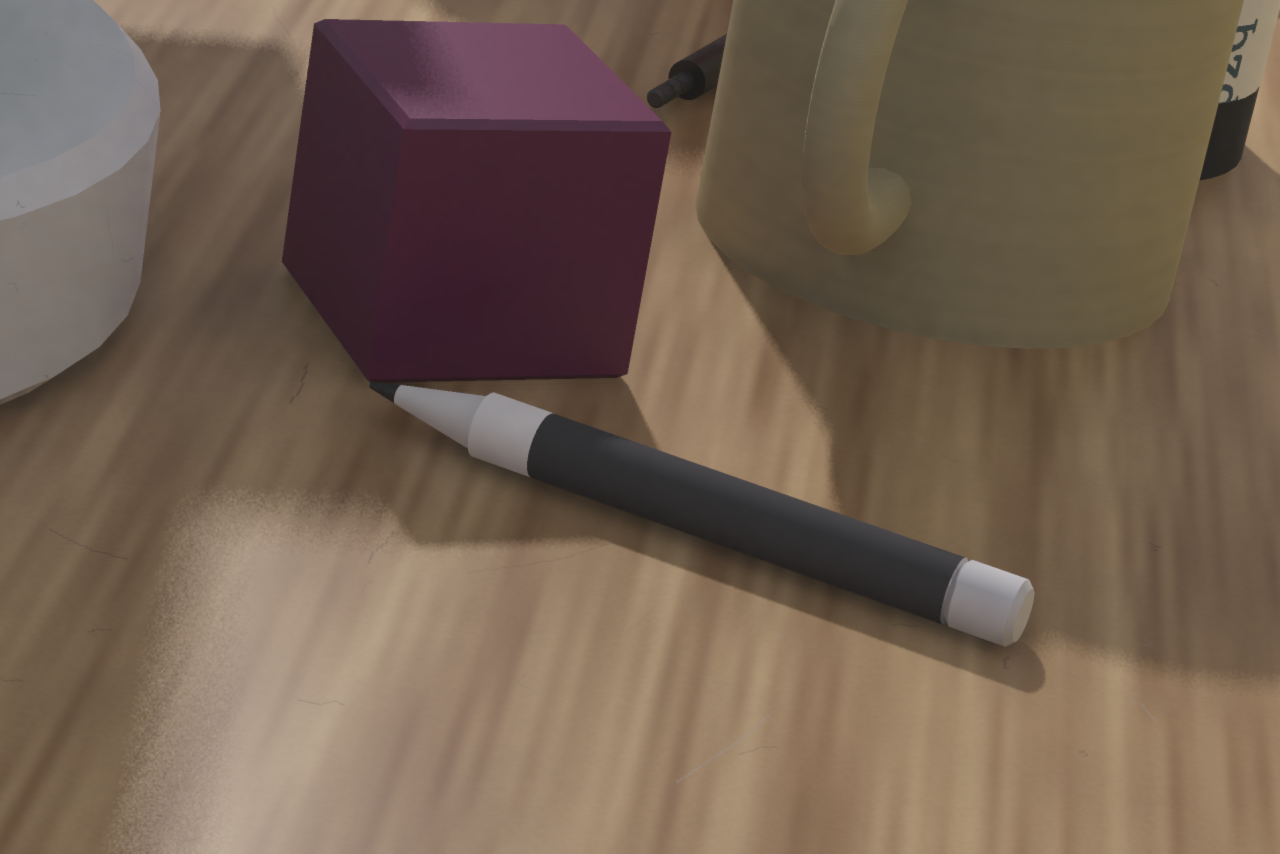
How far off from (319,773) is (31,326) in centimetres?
9.6

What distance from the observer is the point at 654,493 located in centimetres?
49.6

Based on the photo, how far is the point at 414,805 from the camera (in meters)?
0.42

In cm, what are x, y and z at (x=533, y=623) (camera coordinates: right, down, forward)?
(-1.4, 2.5, 46.9)

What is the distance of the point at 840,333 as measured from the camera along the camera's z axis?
0.57 metres

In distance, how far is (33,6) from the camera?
0.54 m

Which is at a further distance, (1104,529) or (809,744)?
(1104,529)

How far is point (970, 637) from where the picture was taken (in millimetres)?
486

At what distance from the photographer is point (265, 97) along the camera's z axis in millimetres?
623

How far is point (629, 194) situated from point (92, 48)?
3.19 inches

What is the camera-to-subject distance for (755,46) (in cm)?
58.1

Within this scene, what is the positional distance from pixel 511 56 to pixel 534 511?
0.08 metres

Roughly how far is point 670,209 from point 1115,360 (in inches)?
3.14

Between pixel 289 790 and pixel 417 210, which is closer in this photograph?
pixel 289 790

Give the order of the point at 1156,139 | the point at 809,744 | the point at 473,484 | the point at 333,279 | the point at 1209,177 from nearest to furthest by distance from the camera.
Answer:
1. the point at 809,744
2. the point at 473,484
3. the point at 333,279
4. the point at 1156,139
5. the point at 1209,177

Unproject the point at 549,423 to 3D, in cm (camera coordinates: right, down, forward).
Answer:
(-1.2, 0.0, 50.3)

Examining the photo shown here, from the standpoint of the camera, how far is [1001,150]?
22.16 inches
